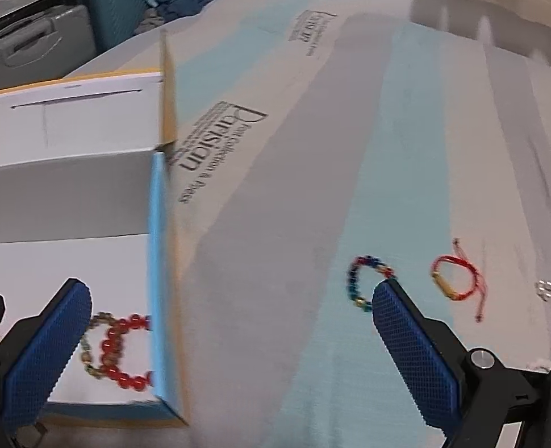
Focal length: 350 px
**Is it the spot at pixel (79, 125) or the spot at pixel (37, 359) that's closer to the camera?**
It's the spot at pixel (37, 359).

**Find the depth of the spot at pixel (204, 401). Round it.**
Estimated at 28 cm.

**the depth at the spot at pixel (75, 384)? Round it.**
It's roughly 27 cm from the lens.

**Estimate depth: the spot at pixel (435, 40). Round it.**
About 87 cm.

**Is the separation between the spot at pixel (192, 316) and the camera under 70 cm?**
Yes.

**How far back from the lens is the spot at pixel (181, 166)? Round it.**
Somewhere near 48 cm.

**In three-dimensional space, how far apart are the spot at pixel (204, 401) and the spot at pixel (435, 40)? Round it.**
I get 107 cm.

